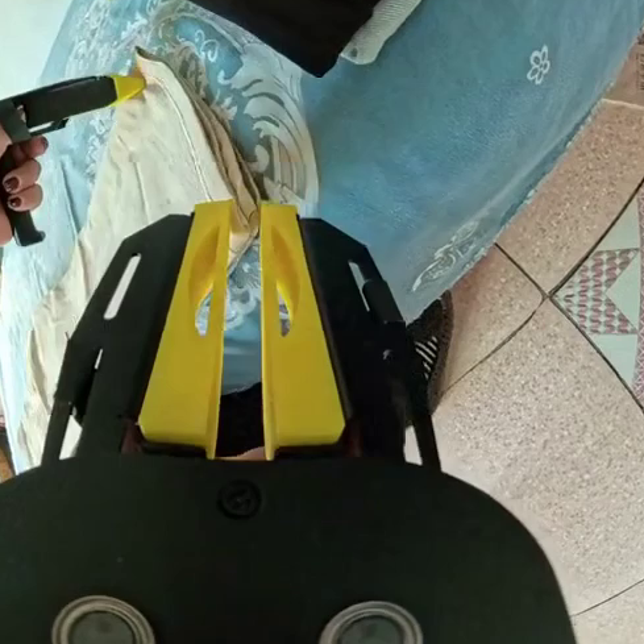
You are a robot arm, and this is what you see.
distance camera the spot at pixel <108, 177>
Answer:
34.2 centimetres.
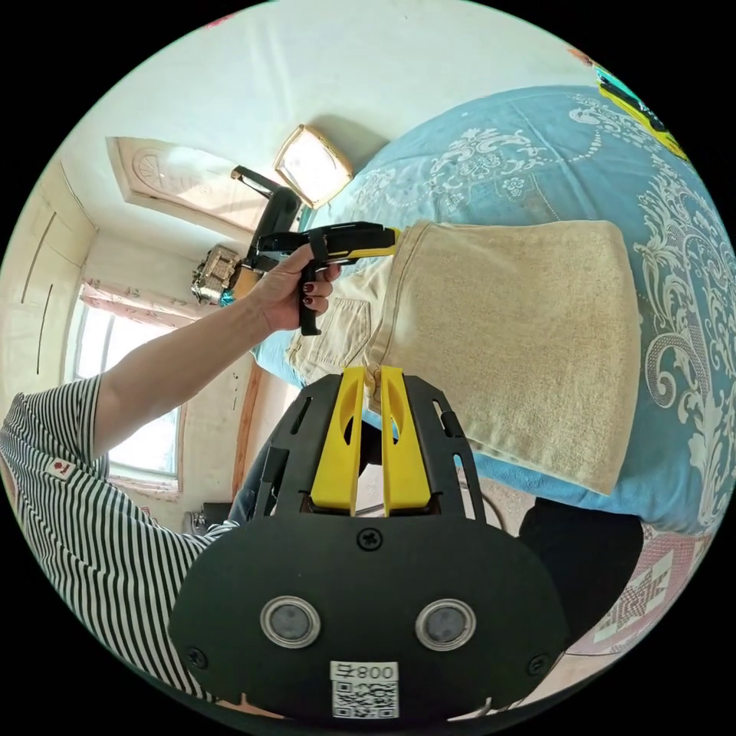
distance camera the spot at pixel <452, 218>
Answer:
28.2 centimetres.
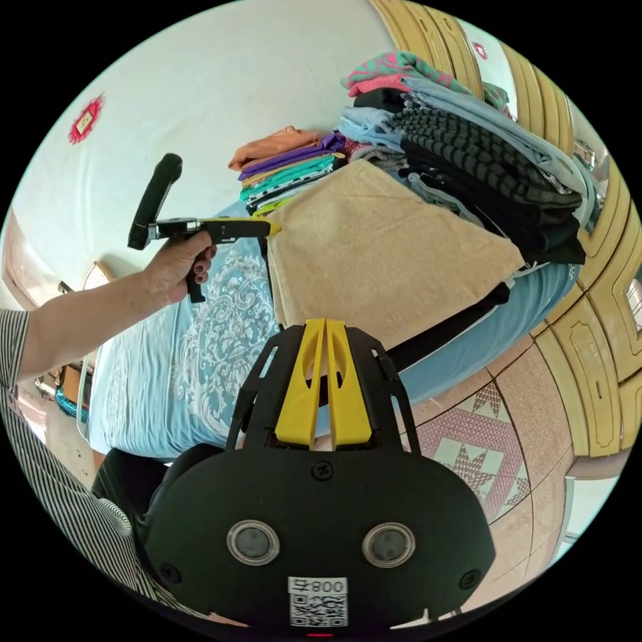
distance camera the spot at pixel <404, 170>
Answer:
40.2 centimetres.
